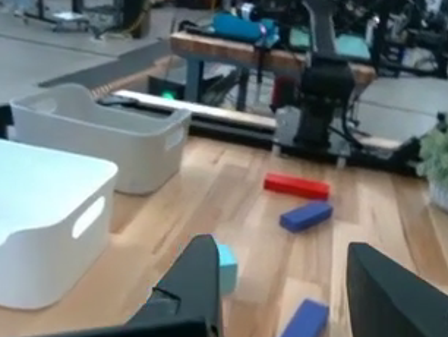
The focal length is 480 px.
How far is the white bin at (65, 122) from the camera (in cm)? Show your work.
Actual size ≈ 20.3 cm
Edge pixels: (14, 118), (181, 157)
Size in pixels = √((181 − 14)² + (157 − 118)²) = 171 px
Distance = focal length × actual size / size in pixels = 480 × 20.3 / 171 = 57.0 cm
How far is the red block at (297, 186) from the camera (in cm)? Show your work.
Actual size ≈ 9.0 cm
Edge pixels: (264, 180), (329, 193)
Size in pixels = √((329 − 264)² + (193 − 180)²) = 66 px
Distance = focal length × actual size / size in pixels = 480 × 9.0 / 66 = 65.5 cm
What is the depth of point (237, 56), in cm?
173.8
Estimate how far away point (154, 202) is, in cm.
57.2
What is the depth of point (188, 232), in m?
0.523
